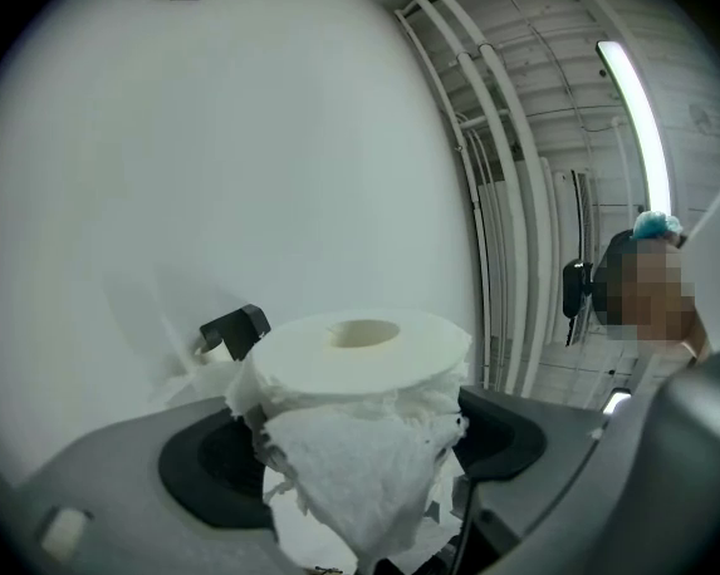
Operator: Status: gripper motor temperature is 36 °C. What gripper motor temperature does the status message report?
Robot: 36 °C
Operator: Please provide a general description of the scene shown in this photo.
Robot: A white paper roll with ragged, torn edges is in front of the camera, between the dark parts of a gripper. Behind it is a plain pale wall, with white pipes and a bright ceiling light to the right. A person with a blurred face and a light blue item on the head is partly visible at the right edge.
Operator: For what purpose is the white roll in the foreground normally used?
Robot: Wiping and cleaning
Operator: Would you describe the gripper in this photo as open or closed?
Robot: Open, at least partly
Operator: Tell me the distance from the camera to the spot near column 235, row 329. (Unit: centimetres)
Robot: 28.2
Operator: how far is point column 505, row 290 from the spot near column 235, row 329 in real life
(Unit: centimetres)
Robot: 171.5
